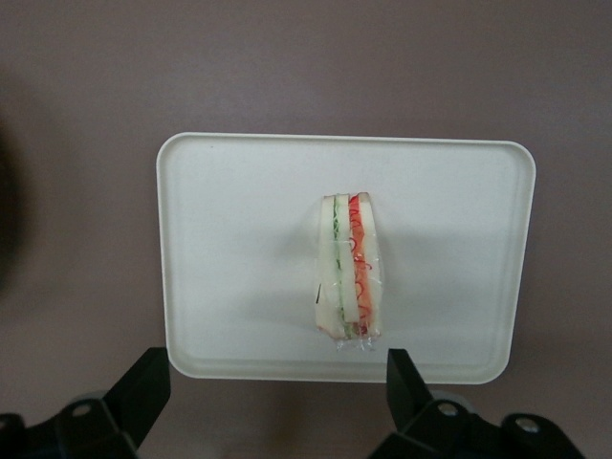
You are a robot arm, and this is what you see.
Input: Need the tray at (229,191)'s length.
Output: roughly 38.6 cm
Input: Planning a pinch grasp on the tray at (229,191): how wide is it?
Output: roughly 26.8 cm
Input: Set the gripper width for the sandwich at (348,267): how wide is it?
Output: roughly 5.7 cm
Input: From the camera's point of view, which is nearer: the tray at (229,191) or the sandwich at (348,267)?
Output: the sandwich
